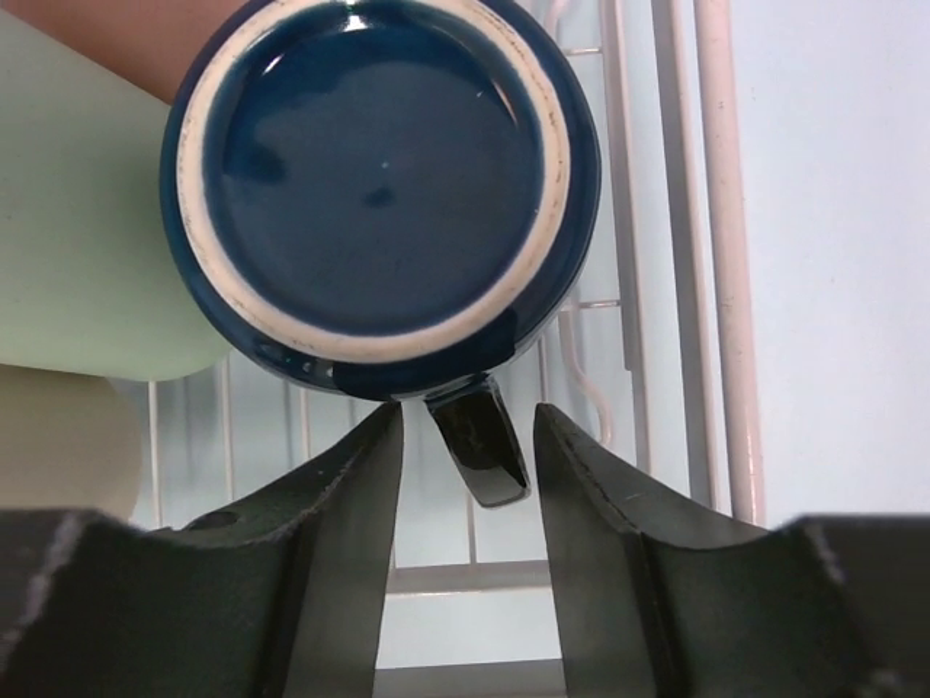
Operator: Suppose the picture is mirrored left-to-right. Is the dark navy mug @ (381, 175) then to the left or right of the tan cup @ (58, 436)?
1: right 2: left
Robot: 2
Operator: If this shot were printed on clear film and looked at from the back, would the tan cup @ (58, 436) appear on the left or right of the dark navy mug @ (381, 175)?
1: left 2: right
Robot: 2
